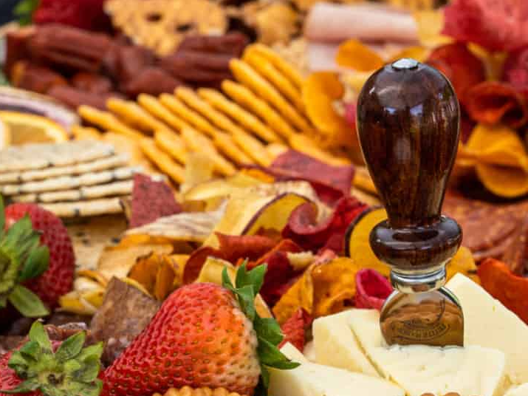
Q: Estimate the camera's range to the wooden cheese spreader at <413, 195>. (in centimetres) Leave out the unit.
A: 73.4
